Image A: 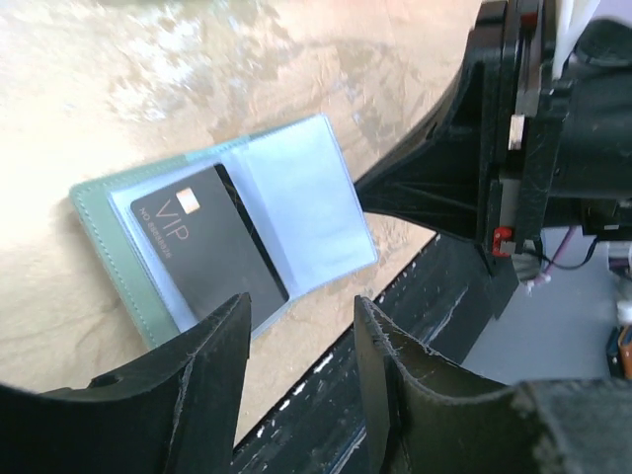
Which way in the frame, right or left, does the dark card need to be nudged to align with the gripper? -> Right.
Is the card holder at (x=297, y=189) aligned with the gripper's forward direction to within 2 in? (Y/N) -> Y.
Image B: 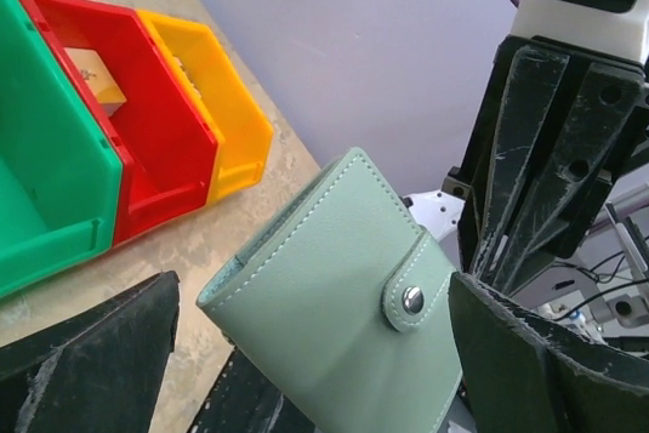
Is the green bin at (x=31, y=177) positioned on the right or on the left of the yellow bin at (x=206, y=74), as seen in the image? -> Left.
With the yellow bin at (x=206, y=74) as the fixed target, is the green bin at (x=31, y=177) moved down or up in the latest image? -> Up.
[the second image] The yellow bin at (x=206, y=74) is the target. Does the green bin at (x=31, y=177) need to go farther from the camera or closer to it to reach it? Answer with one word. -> Farther.
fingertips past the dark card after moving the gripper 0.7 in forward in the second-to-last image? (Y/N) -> N.
